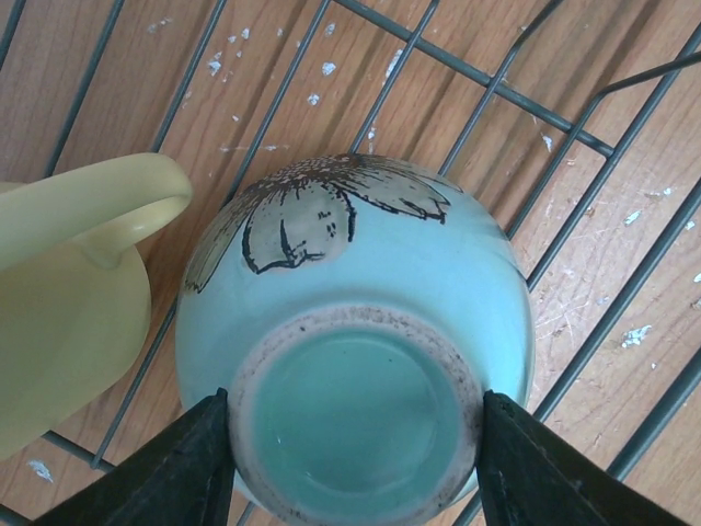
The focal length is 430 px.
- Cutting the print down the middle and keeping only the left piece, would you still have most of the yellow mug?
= yes
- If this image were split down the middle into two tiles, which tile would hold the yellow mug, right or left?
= left
